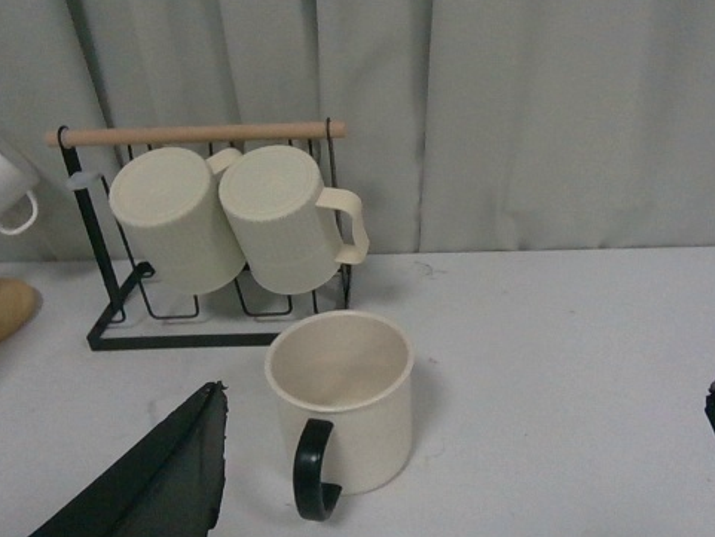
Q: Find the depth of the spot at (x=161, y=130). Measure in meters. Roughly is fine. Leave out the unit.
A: 0.48
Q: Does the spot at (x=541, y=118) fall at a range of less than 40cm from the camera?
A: No.
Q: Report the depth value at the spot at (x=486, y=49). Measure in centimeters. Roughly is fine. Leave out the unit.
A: 48
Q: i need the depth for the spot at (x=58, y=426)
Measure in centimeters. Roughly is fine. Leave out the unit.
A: 46
